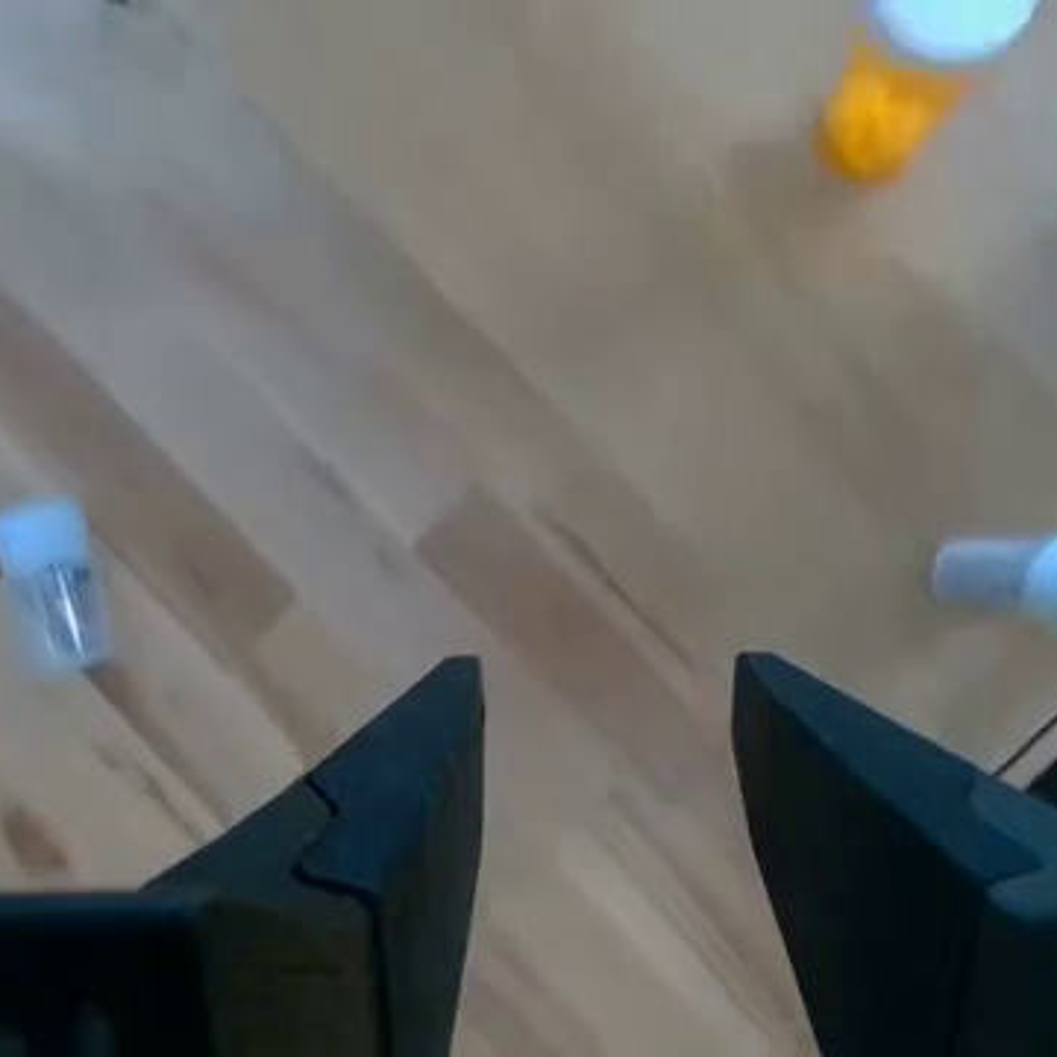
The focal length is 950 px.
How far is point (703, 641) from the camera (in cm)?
36.3
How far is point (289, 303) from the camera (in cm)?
37.9
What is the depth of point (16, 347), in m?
0.388
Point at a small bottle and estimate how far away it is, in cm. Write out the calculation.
Pixel: (39, 529)
Edge pixels: (32, 504), (73, 669)
Apparent size = √((73 - 32)² + (669 - 504)²) = 170 px
Real size ≈ 6.6 cm
Distance = focal length · real size / apparent size = 950 · 6.6 / 170 = 36.9 cm
